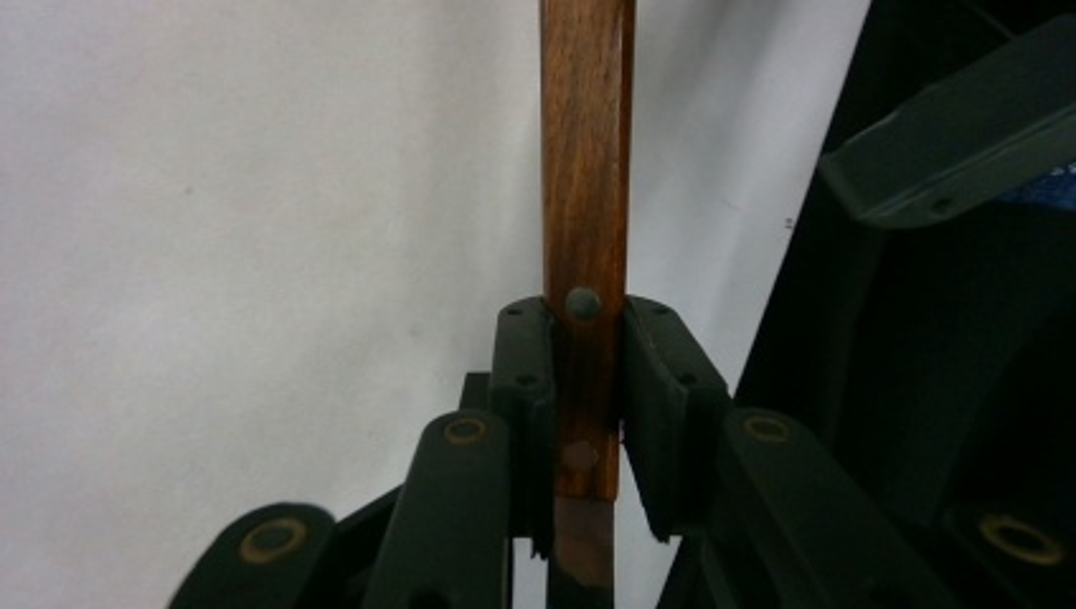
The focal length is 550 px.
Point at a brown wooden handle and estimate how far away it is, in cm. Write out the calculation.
Position in the image: (602, 110)
Edges: (544, 249), (625, 249)
Span in pixels = 625 - 544 = 81 px
True span ~ 1.3 cm
Distance = focal length * true span / span in pixels = 550 * 1.3 / 81 = 8.8 cm
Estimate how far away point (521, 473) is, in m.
0.070
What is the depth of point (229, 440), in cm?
12.2
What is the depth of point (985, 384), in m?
0.195
